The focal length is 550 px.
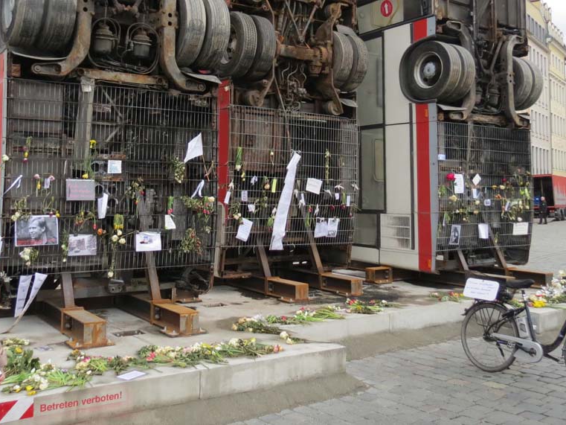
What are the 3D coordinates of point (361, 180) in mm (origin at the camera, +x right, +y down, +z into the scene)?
(1388, -572, 9974)

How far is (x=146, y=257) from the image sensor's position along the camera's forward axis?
613cm

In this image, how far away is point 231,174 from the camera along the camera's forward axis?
24.4ft

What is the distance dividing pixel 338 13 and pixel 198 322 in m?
5.60

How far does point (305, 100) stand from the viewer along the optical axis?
8990mm

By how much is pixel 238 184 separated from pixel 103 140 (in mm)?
2147

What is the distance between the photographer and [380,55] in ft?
32.2

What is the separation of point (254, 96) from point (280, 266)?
279 centimetres

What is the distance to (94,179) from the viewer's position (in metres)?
5.73

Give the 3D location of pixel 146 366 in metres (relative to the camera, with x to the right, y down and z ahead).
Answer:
(-1.09, 1.23, 4.35)

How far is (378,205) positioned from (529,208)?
2678mm

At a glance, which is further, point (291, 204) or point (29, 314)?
point (291, 204)

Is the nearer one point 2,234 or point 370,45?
point 2,234

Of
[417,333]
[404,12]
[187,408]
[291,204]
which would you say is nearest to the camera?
[187,408]

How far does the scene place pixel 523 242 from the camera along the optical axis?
993 centimetres

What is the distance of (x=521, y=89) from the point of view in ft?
32.5

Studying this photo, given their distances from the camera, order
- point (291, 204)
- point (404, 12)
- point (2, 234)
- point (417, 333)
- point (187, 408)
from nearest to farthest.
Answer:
point (187, 408) → point (2, 234) → point (417, 333) → point (291, 204) → point (404, 12)

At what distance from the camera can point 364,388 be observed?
16.4ft

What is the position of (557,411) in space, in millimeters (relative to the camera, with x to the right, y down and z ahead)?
(2191, 1590, 4559)

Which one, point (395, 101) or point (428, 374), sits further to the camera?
point (395, 101)

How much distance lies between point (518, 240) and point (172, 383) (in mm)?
7589

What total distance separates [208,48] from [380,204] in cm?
442

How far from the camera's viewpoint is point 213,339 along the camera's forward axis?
17.6 feet
